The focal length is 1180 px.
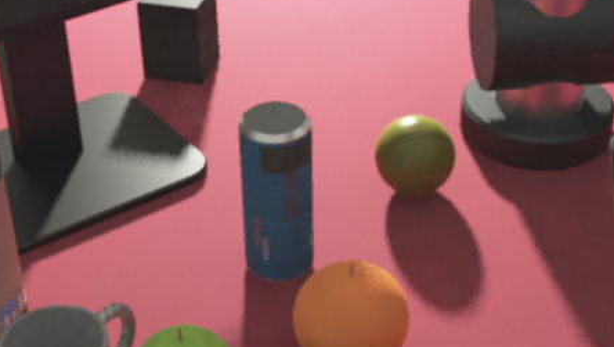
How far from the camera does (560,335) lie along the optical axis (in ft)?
2.784

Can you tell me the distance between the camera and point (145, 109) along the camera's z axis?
1086mm

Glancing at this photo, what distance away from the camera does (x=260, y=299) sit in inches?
34.81

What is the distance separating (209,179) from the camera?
39.84 inches

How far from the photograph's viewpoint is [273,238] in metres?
0.871

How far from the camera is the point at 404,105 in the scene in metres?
1.105

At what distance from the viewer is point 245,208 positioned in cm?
87.2

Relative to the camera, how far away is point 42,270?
91.5cm

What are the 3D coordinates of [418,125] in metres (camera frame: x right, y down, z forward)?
(0.090, -0.039, 0.955)

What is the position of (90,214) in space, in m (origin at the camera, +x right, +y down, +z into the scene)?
(-0.176, 0.034, 0.956)

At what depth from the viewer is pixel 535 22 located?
37.57 inches

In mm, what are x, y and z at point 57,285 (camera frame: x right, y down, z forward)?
(-190, 85, 900)
